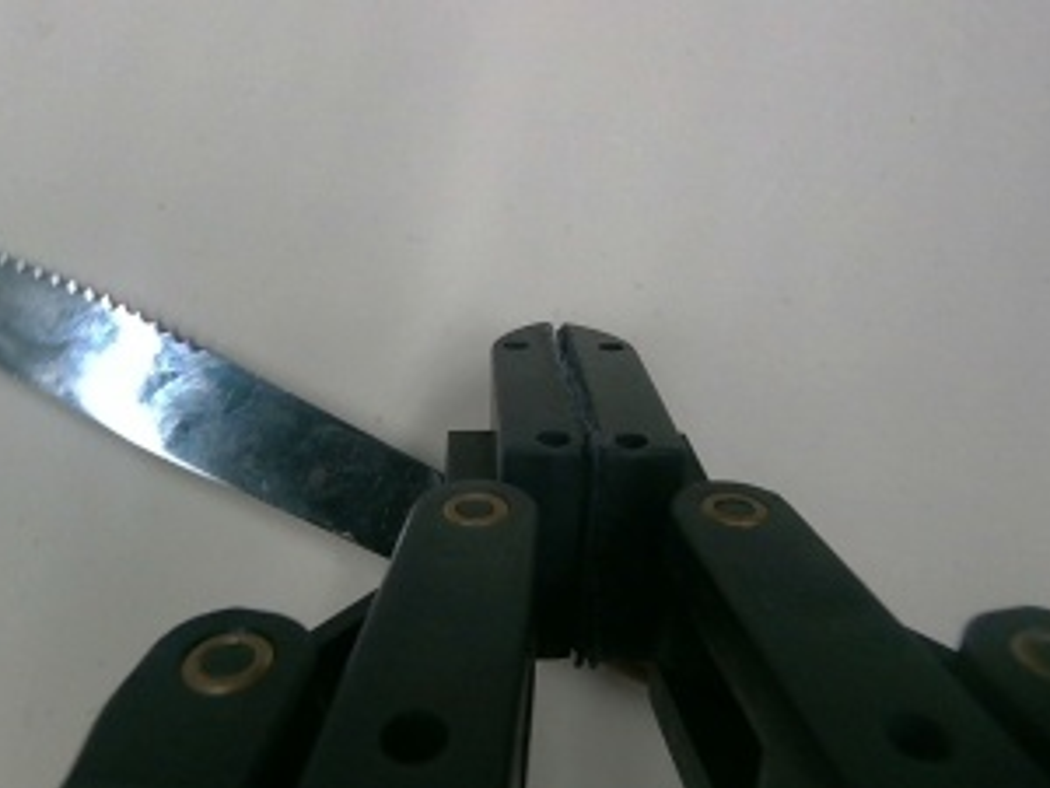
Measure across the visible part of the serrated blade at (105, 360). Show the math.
Physical size ≈ 1.5 cm
Edges: (79, 412), (130, 312)
Apparent size = √((130 − 79)² + (412 − 312)²) = 112 px
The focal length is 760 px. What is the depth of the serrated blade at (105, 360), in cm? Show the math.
Depth = focal length × physical size ÷ apparent size = 760 × 1.5 ÷ 112 = 10.2 cm
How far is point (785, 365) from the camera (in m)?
0.116
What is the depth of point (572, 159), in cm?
11.4
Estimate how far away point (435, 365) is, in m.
0.110
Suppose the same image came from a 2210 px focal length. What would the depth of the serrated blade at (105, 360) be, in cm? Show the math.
Depth = focal length × physical size ÷ apparent size = 2210 × 1.5 ÷ 112 = 29.6 cm
